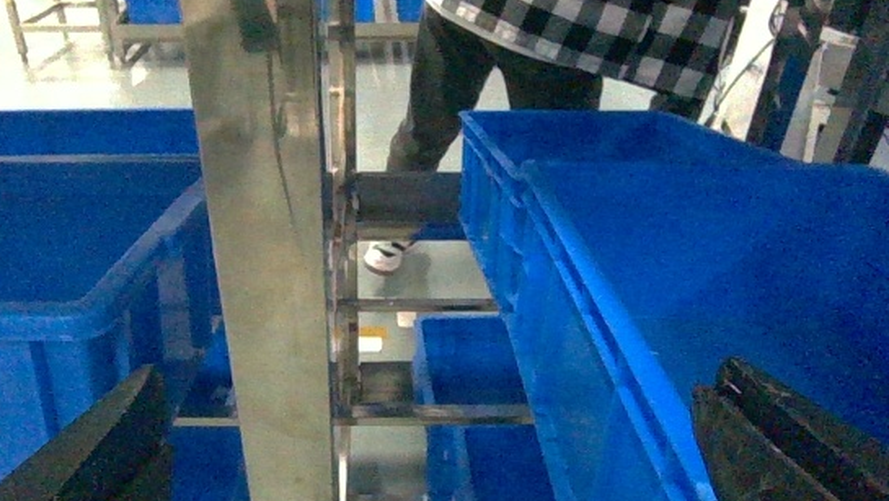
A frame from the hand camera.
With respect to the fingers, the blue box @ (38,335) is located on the left.
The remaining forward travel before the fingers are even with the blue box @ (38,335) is nineteen centimetres.
